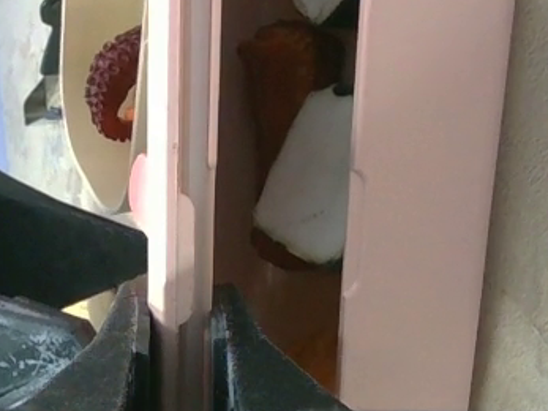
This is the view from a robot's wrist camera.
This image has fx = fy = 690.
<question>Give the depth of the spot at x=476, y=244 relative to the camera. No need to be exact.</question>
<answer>156 mm</answer>
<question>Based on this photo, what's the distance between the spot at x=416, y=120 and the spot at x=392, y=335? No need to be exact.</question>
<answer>46 mm</answer>
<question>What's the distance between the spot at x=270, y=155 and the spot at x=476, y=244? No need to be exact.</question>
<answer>62 mm</answer>
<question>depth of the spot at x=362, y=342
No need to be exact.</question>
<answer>147 mm</answer>
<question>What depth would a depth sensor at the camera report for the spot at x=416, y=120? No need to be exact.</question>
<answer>142 mm</answer>
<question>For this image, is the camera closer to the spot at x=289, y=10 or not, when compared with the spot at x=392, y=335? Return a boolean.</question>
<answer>false</answer>
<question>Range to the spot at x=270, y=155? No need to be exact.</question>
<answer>192 mm</answer>
